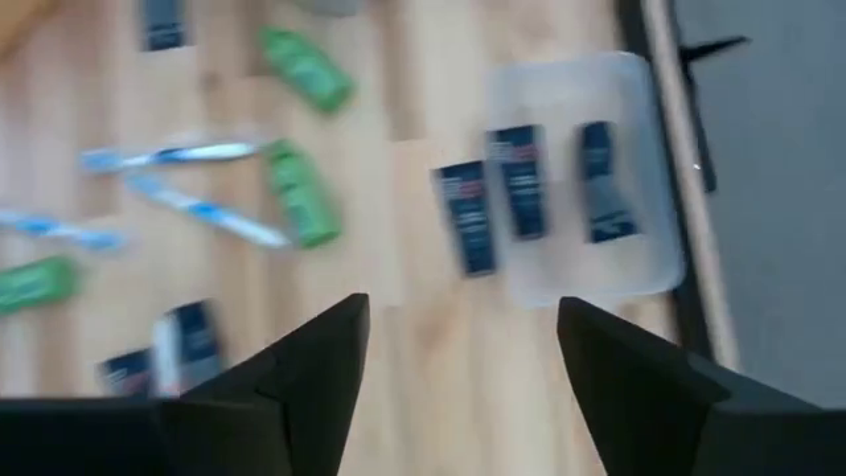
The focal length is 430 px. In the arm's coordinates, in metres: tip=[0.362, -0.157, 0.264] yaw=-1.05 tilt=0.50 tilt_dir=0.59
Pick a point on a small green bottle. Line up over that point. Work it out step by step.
Small green bottle: at (40, 283)
Where the gripper would land: (449, 303)
Error right in the image ≈ -0.359 m
Error up in the image ≈ 0.015 m
Image right, in the arm's axes = (cos(yaw), sin(yaw)) = (cos(-1.05), sin(-1.05)) = (0.498, -0.867)
Image up, in the arm's axes = (-sin(yaw), cos(yaw)) = (0.867, 0.498)
Move = error right × image right + error up × image up = -0.359 × (0.498, -0.867) + 0.015 × (0.867, 0.498) = (-0.166, 0.319) m
New position = tip + move = (0.362, -0.157) + (-0.166, 0.319) = (0.196, 0.162) m
Length of the move = √((-0.166)² + 0.319²) = 0.360 m
Lined up to begin with (within 0.02 m)? 0.360 ≥ 0.02, so no
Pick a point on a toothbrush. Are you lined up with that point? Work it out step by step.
Toothbrush: at (146, 184)
Where the gripper would land: (449, 303)
Error right in the image ≈ -0.285 m
Error up in the image ≈ 0.108 m
Image right, in the arm's axes = (cos(yaw), sin(yaw)) = (cos(-1.05), sin(-1.05)) = (0.498, -0.867)
Image up, in the arm's axes = (-sin(yaw), cos(yaw)) = (0.867, 0.498)
Move = error right × image right + error up × image up = -0.285 × (0.498, -0.867) + 0.108 × (0.867, 0.498) = (-0.048, 0.301) m
New position = tip + move = (0.362, -0.157) + (-0.048, 0.301) = (0.314, 0.144) m
Length of the move = √((-0.048)² + 0.301²) = 0.305 m
Lined up (within 0.02 m)? 0.305 ≥ 0.02, so no
